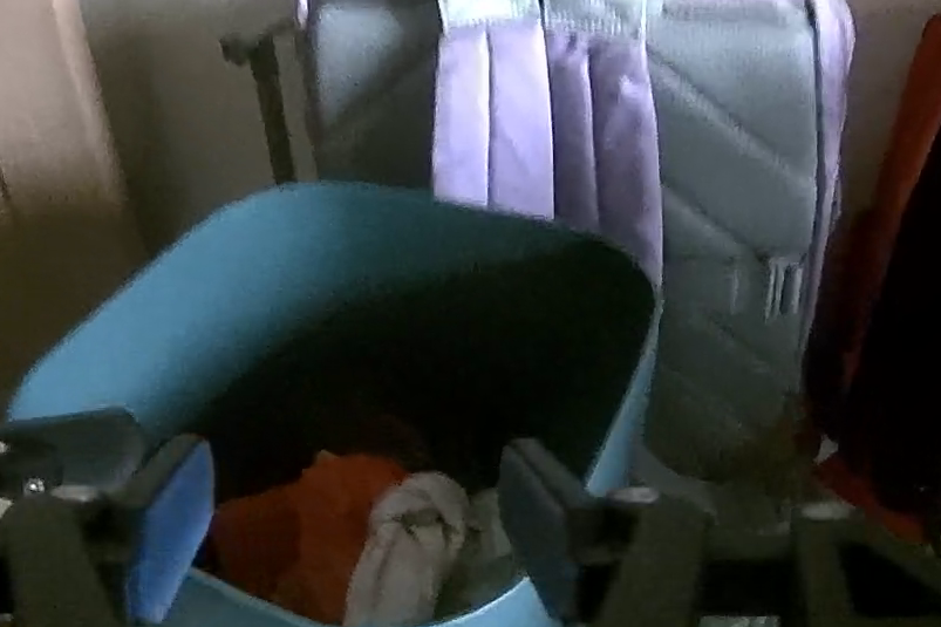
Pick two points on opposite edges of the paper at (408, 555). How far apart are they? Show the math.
Physical size ≈ 4.3 cm
Edges: (364, 541), (454, 571)
Size in pixels = √((454 − 364)² + (571 − 541)²) = 95 px
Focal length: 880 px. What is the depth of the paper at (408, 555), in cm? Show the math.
Depth = focal length × physical size ÷ size in pixels = 880 × 4.3 ÷ 95 = 39.8 cm
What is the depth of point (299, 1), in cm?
47.4
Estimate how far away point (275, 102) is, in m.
0.682
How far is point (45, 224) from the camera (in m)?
0.848
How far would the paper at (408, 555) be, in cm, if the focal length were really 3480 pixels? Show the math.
Depth = focal length × physical size ÷ size in pixels = 3480 × 4.3 ÷ 95 = 157.5 cm
